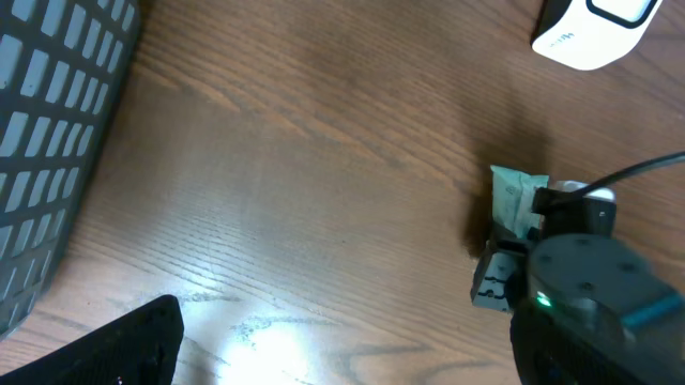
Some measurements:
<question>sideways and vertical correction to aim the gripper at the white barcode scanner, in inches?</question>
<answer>That's 9.9 in to the right and 2.6 in up.</answer>
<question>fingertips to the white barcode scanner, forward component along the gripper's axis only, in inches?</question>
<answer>12.5 in from the fingertips.</answer>
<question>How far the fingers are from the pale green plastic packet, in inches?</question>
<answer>It's 13.1 in.</answer>
